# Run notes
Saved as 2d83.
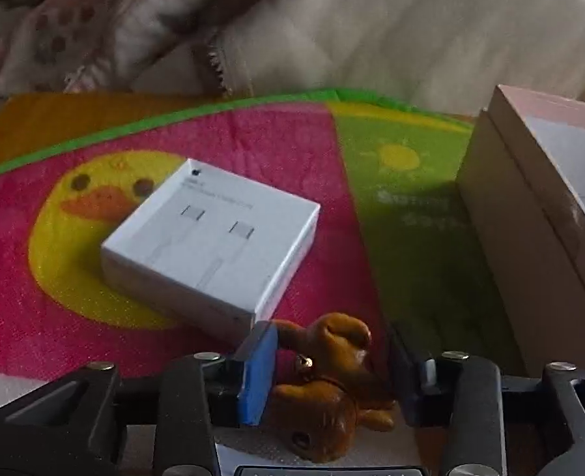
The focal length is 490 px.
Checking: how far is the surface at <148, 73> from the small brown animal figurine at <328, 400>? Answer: ~12.1 inches
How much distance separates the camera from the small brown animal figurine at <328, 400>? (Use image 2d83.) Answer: ~5.0 inches
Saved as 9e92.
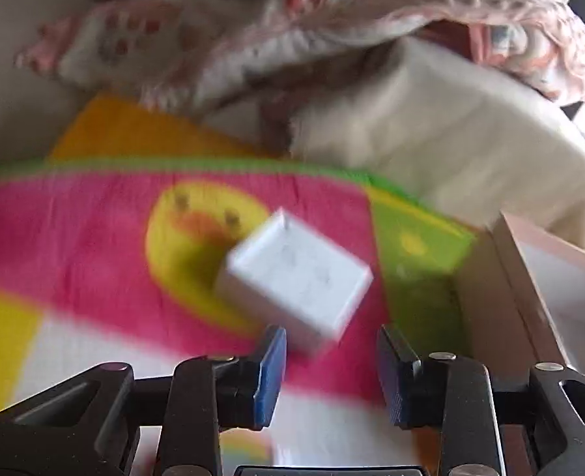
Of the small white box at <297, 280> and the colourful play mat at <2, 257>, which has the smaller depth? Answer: the colourful play mat
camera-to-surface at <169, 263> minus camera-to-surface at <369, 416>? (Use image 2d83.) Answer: ~1.6 inches
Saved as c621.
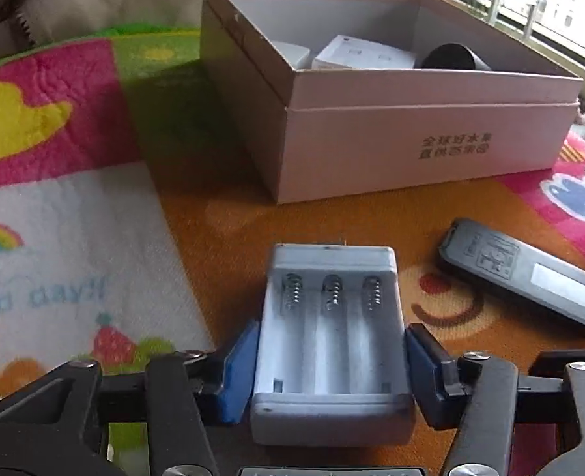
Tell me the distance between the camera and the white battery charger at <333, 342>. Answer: ~5.6 inches
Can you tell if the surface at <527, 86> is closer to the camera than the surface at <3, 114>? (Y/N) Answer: Y
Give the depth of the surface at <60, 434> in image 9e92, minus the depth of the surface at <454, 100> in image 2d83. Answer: -11.3 inches
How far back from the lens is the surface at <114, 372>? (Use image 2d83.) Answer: ~3.5 inches
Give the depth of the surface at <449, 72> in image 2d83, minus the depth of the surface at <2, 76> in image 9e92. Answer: -4.7 inches
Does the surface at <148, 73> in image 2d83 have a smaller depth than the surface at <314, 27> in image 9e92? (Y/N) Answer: Y
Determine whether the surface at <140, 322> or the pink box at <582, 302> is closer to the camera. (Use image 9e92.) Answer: the surface at <140, 322>
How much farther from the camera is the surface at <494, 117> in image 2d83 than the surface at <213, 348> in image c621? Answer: 2.5 inches
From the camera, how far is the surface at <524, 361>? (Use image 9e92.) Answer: ~9.9 inches
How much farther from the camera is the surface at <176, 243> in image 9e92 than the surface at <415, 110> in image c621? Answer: 2.1 inches
